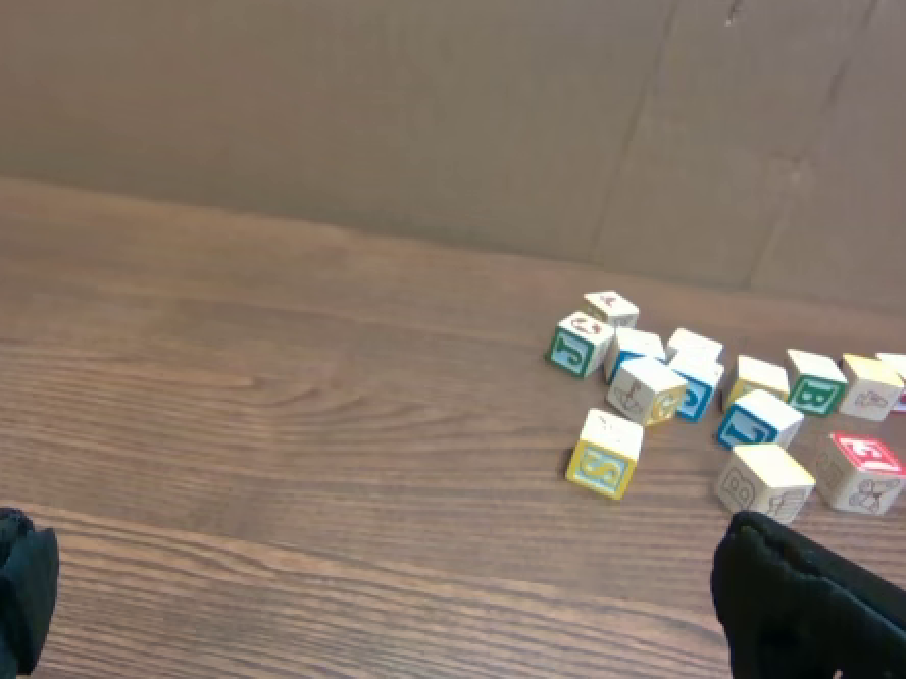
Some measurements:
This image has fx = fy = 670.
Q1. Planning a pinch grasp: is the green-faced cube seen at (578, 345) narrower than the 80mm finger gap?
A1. yes

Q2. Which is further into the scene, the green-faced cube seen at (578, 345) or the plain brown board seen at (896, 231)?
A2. plain brown board

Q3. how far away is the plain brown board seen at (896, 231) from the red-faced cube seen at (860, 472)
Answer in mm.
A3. 336

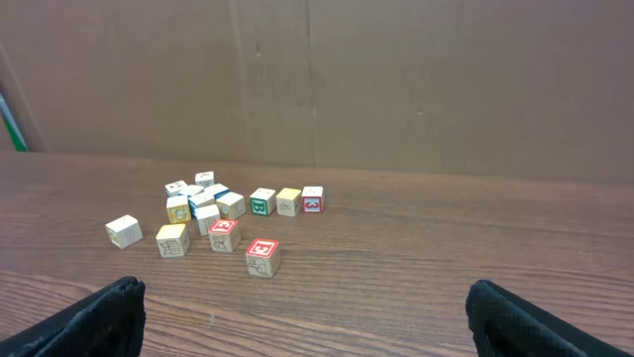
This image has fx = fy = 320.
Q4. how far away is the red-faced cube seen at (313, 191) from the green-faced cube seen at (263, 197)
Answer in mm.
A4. 77

